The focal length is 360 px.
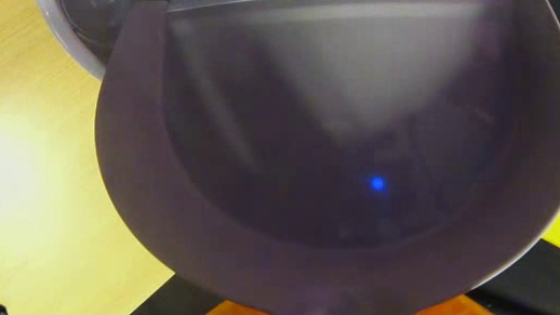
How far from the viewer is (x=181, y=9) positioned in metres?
0.152

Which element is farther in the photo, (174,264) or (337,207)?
(337,207)

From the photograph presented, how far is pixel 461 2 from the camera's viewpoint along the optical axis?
0.126m

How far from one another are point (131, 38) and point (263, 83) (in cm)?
6.7

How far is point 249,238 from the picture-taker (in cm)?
14.1

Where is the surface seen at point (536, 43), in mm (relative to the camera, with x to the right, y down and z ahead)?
(112, -54, 113)

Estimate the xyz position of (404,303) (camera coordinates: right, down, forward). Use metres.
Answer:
(0.038, 0.056, 0.100)

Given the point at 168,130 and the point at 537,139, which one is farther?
the point at 168,130

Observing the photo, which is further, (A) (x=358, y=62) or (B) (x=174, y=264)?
(A) (x=358, y=62)

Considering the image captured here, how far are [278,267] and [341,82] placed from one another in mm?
90

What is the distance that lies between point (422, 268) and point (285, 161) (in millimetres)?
75

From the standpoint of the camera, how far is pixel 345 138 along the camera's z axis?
0.479 ft

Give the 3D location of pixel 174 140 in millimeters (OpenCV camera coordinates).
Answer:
(-48, -8, 152)

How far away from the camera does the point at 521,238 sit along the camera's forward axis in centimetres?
9.4

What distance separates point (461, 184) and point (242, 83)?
0.355ft

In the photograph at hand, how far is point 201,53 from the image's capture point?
0.152 m

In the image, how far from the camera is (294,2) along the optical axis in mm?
140

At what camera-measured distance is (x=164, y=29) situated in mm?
154

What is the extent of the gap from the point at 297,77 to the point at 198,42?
2.04 inches

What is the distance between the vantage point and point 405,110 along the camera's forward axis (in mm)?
140

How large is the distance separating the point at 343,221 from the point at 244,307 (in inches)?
2.33
